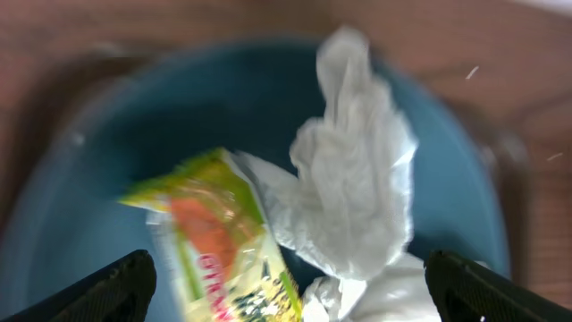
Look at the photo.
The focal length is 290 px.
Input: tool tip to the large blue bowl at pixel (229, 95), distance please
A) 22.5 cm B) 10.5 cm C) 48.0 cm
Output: B)
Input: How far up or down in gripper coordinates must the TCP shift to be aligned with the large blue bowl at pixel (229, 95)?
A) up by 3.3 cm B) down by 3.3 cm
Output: A)
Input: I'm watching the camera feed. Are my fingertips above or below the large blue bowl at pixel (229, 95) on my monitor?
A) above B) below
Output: B)
